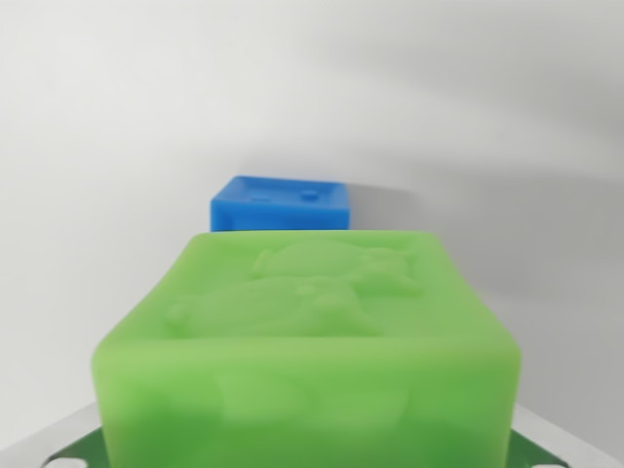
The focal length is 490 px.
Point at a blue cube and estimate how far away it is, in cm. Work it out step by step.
Position in the image: (252, 204)
Endpoints: (212, 203), (347, 203)
Span in the image = 347 - 212 = 135 px
Physical span: about 5.4 cm
Depth = focal length * physical span / span in the image = 490 * 5.4 / 135 = 19.6 cm
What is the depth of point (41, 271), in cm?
25.4
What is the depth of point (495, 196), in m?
0.24
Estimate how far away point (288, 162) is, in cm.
23.7
